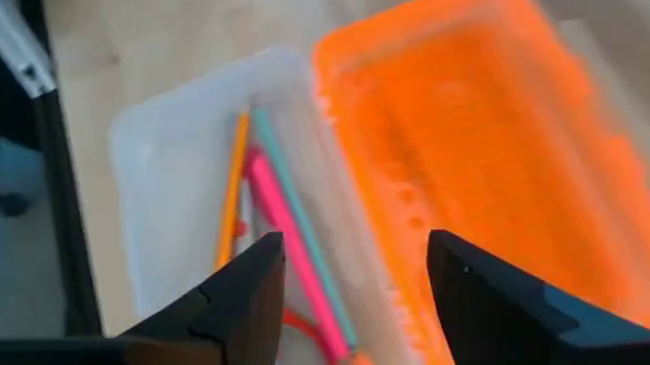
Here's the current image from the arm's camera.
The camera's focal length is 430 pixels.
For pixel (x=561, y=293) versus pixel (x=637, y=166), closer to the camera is pixel (x=561, y=293).
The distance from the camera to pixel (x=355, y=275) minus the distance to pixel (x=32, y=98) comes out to -73 millimeters.
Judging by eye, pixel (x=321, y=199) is 277 millimeters from the camera.
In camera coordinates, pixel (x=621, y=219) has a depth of 247 millimeters.
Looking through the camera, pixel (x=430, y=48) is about 291 millimeters away.
